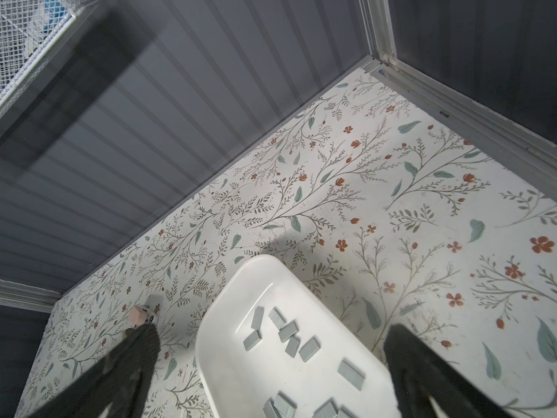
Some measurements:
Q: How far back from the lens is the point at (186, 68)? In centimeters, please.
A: Somewhere near 45.2cm.
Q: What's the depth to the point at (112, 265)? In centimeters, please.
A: I'd estimate 66.5cm.
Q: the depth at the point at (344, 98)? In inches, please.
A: 18.9in or so.
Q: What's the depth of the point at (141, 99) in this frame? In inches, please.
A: 18.4in, roughly.
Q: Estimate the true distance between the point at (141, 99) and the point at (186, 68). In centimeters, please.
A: Just about 11.0cm.
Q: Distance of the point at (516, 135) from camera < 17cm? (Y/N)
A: N
